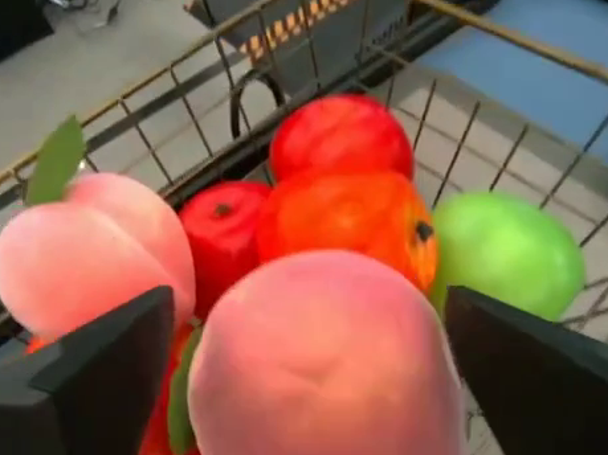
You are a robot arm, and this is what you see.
the spot at (598, 87) distance from lens (millimetres): 328
far object the spot at (591, 286) vs the spot at (470, 189): spot at (470, 189)
the spot at (111, 441)/the spot at (188, 23) closer to camera: spot at (111, 441)
true distance the spot at (598, 87) to the spot at (582, 187) (millimetres): 93
the spot at (129, 224) range from camera (millimetres): 145
